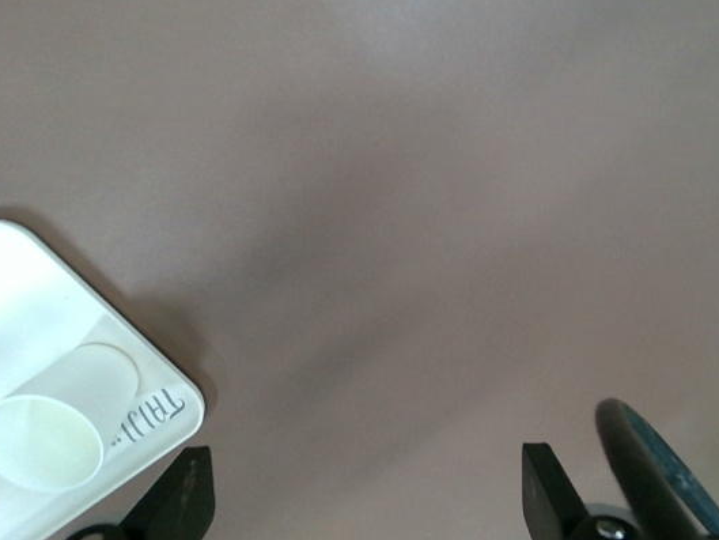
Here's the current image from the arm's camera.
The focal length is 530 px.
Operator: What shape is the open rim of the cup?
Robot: Round, like a circle
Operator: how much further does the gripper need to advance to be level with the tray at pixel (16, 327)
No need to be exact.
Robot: roughly 23 cm
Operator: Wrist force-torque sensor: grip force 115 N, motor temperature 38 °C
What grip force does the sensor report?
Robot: It reports 115 N.
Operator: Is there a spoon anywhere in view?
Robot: No, there isn't one.
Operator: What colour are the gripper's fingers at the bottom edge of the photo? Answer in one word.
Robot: Black
